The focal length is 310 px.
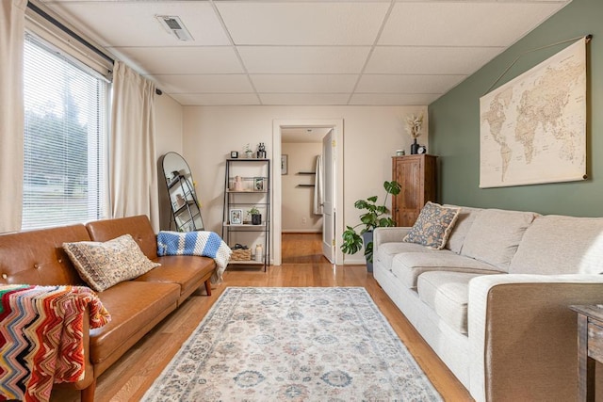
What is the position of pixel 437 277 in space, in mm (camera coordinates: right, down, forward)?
(884, 495, 2039)

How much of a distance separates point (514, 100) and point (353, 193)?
2290 millimetres

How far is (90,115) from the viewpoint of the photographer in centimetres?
281

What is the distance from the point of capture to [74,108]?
103 inches

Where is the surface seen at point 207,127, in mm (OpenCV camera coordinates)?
(-1360, -1066, 4559)

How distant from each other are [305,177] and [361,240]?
4143 millimetres

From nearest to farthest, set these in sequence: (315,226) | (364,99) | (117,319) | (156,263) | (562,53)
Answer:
(117,319) → (562,53) → (156,263) → (364,99) → (315,226)

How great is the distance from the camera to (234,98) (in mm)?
4199

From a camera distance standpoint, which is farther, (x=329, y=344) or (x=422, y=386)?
(x=329, y=344)

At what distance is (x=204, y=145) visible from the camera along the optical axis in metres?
4.56

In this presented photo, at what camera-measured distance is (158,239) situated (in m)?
3.17

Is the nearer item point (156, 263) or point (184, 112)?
point (156, 263)

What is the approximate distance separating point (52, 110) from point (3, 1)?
75cm

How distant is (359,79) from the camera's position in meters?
3.50

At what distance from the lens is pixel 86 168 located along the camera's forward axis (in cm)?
275

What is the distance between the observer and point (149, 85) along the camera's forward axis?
11.3ft

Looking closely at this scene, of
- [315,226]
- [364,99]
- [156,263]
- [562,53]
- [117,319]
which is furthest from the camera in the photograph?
[315,226]

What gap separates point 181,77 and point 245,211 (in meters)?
1.96

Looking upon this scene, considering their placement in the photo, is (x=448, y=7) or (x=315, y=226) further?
(x=315, y=226)

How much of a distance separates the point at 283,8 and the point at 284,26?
0.78 feet

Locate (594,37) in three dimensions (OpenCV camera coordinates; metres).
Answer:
(1.79, -1.00, 1.92)

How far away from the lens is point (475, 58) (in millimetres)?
2967

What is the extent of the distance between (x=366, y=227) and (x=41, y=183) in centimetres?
349
